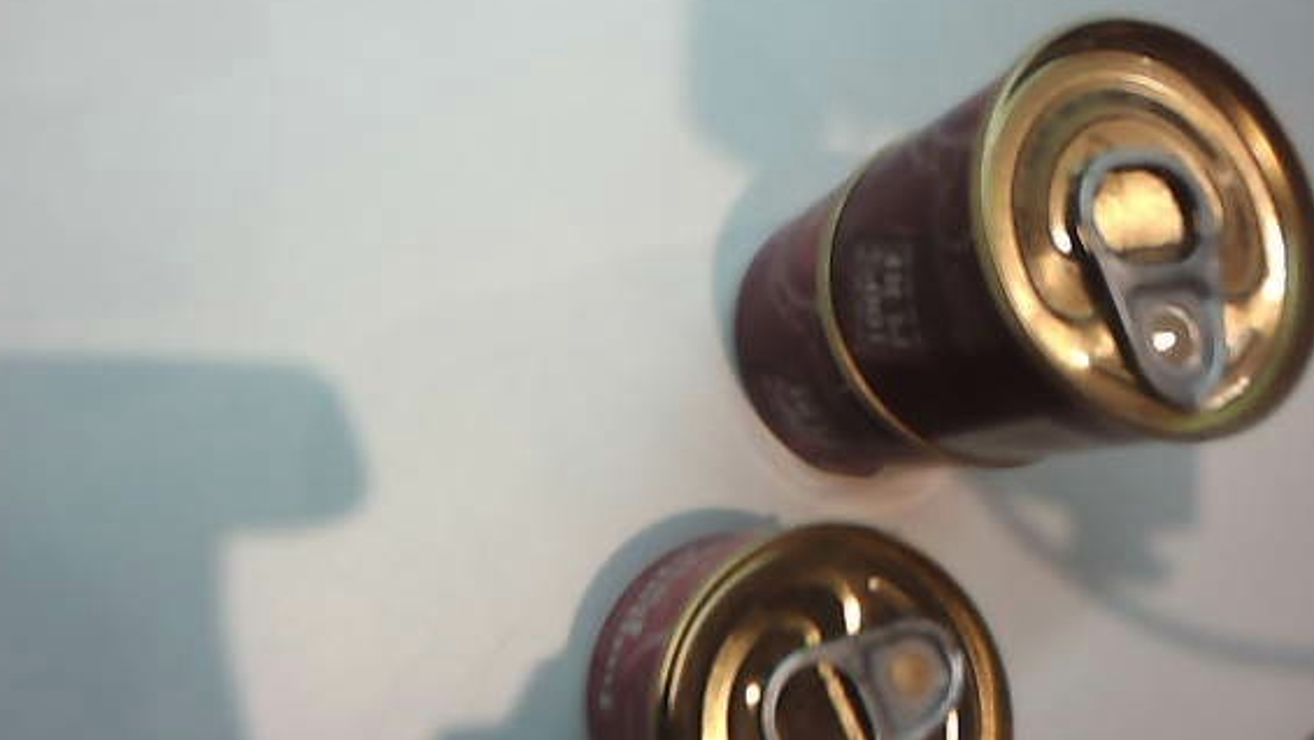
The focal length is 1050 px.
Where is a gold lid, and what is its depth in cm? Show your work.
Position in the image: (1150, 240)
Edges: (1051, 38), (1243, 421)
Span in pixels = sqrt((1243 - 1051)**2 + (421 - 38)**2) = 428 px
Physical span ~ 5.3 cm
Depth = focal length * physical span / span in pixels = 1050 * 5.3 / 428 = 13.0 cm
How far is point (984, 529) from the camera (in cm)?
20.0
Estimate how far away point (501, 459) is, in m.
0.175
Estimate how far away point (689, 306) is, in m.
0.191
